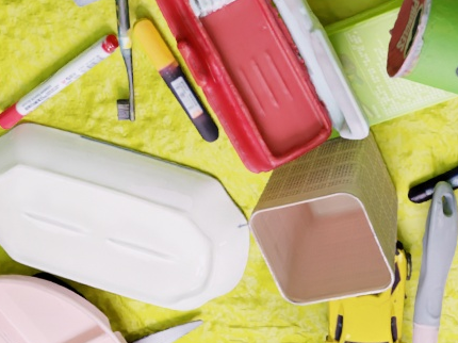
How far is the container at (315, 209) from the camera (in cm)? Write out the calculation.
Opposite edges: (323, 142), (323, 302)
Real size ≈ 12.5 cm
Apparent size = 302 - 142 = 160 px
Focal length ≈ 980 px
Distance from the camera = focal length × real size / apparent size = 980 × 12.5 / 160 = 76.6 cm
